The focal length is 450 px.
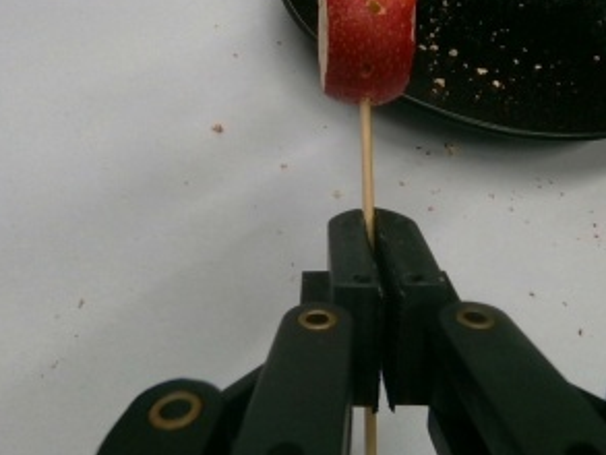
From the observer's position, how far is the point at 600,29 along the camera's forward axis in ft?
0.747

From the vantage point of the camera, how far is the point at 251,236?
0.158m

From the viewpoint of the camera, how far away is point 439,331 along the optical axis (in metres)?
0.067

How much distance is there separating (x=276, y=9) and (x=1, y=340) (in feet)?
0.626

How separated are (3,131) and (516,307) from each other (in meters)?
0.199

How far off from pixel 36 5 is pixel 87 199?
0.122m

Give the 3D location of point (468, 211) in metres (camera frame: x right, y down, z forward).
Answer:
(0.064, -0.006, 0.172)

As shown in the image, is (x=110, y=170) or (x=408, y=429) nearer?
(x=408, y=429)

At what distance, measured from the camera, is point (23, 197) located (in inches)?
6.27

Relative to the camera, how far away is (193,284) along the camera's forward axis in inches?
5.79

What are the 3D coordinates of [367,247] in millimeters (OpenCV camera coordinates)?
(13, 4, 90)

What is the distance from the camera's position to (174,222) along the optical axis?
15.9 centimetres

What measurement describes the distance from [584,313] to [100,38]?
0.757ft

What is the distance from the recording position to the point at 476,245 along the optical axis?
0.164 m

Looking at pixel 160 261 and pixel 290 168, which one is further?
pixel 290 168

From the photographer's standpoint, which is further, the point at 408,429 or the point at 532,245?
the point at 532,245

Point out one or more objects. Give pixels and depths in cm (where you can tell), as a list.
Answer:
- skewer (365, 154)
- black plate (544, 67): 21.0 cm

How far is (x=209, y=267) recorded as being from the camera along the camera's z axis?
0.494 feet
